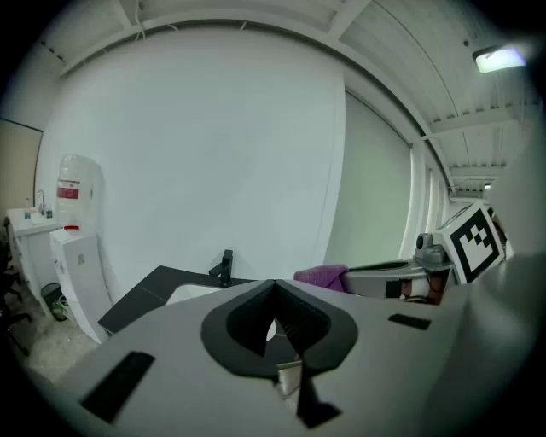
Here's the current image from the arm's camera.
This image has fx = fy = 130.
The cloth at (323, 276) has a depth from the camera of 16 centimetres.
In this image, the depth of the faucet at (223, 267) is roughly 59 centimetres.
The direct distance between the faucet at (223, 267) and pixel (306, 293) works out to 62 centimetres.
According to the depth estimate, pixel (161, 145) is 54 centimetres from the camera.
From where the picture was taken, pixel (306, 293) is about 8 centimetres away.
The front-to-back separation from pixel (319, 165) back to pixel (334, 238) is 30 centimetres.
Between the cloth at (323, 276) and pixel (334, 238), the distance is 103 centimetres.
